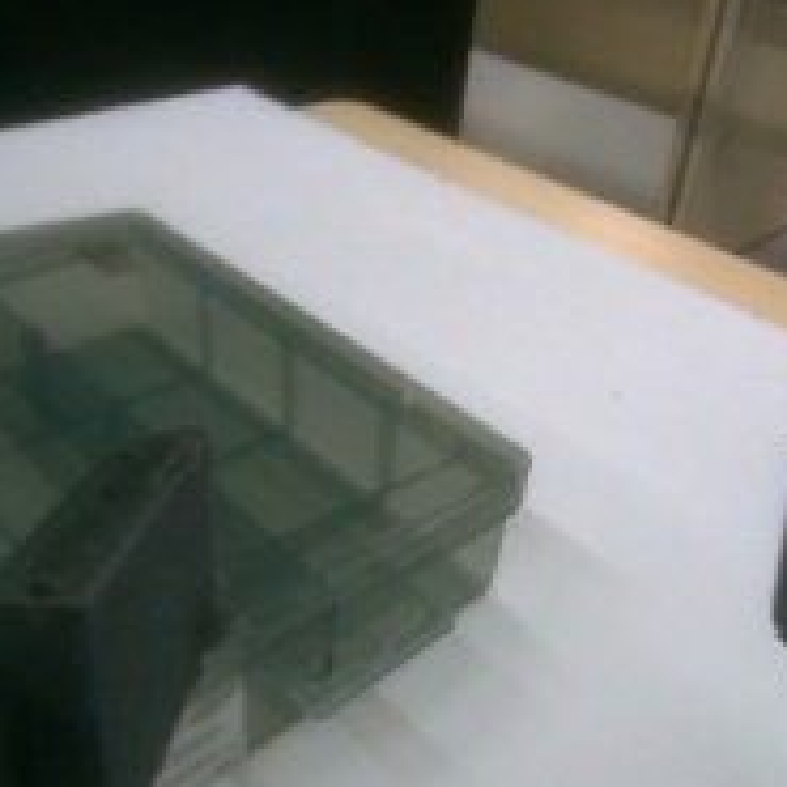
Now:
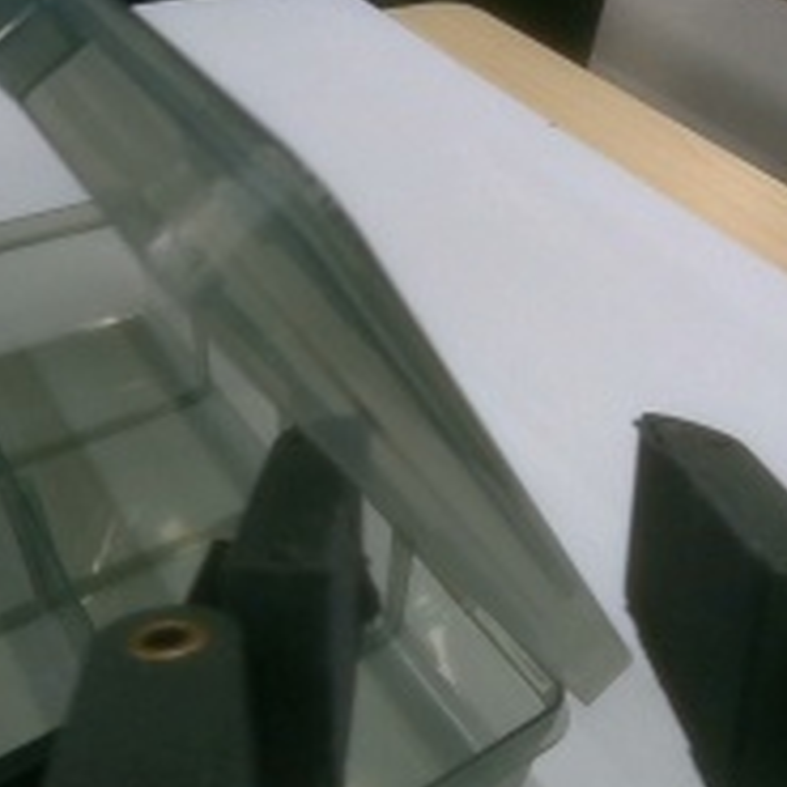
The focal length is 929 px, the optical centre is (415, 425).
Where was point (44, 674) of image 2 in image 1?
hidden
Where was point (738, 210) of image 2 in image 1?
[597, 233]
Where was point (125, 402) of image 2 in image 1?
[152, 380]
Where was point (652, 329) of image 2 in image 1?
[544, 306]
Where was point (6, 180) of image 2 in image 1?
hidden
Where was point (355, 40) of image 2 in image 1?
[274, 130]
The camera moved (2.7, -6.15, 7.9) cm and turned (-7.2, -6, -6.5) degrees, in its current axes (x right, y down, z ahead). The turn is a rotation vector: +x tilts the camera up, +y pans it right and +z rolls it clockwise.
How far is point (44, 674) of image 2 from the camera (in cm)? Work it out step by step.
Same point in image 1: hidden, so can't triangulate
Depth ≈ 20.1 cm
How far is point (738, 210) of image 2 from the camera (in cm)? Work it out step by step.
Same point in image 1: (597, 233)
Lens distortion: small
Without the rotation = (597, 233) rotated by (7.2, 6, 6.5) degrees = (738, 129)
Parallax in y = 129 − 210 = -81 px
Pixels from centre = 129 − 425 = -296 px
Depth = (focal length × move down − pixels from centre × move ahead) ÷ parallax = (929 × (-6.15) − (-296) × 7.9) ÷ (-81) = (-5713.35 − (-2338.4)) ÷ (-81) = -3374.95 ÷ (-81) = 41.7 cm
